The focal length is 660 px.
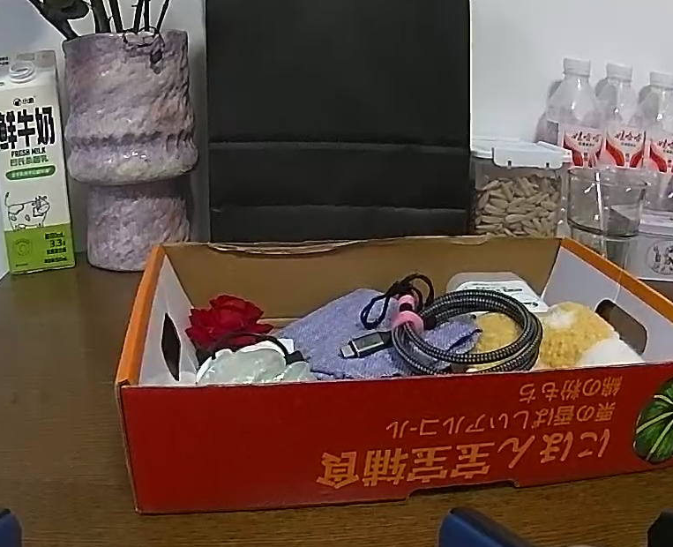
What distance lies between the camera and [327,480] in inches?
11.54

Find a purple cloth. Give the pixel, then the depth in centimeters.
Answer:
[342, 333], 42.8 centimeters

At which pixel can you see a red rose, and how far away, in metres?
(228, 320), 0.436 metres

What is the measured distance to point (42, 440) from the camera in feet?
1.13

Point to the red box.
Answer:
[422,444]

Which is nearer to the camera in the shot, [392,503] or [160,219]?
[392,503]

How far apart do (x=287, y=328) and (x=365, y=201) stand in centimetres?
21.4

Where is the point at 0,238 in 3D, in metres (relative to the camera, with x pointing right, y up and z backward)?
(-0.404, 0.050, -0.727)

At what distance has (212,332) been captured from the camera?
428 millimetres

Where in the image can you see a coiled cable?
(466,333)

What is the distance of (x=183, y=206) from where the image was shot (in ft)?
2.18

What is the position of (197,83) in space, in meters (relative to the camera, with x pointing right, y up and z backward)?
(-0.142, 0.205, -0.671)

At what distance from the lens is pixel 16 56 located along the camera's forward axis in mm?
607

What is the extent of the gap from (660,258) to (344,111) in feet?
1.23

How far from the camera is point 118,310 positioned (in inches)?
21.43

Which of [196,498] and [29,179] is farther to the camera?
[29,179]

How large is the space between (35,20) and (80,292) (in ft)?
1.10

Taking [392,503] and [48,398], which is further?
[48,398]

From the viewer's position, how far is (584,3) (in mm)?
705

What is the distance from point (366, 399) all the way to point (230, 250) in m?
0.23

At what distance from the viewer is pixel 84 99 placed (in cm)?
58.2

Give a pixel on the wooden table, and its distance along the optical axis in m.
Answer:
[25, 413], 0.373 m
